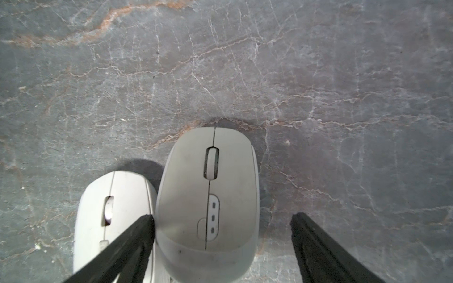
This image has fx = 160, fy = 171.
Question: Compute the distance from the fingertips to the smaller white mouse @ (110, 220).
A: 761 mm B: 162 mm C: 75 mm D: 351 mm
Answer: C

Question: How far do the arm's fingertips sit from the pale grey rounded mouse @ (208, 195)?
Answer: 21 mm

